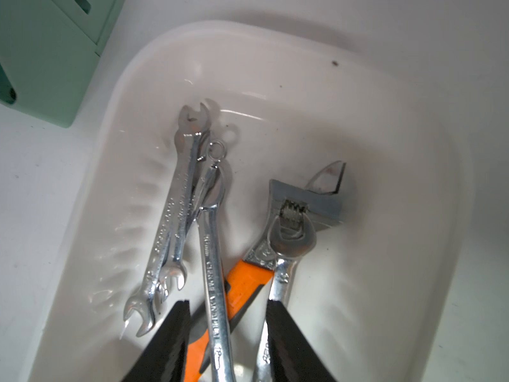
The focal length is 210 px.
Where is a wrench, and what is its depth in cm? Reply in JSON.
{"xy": [194, 122], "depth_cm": 15.7}
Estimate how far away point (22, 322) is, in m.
0.17
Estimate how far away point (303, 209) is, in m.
0.14
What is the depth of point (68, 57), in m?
0.15
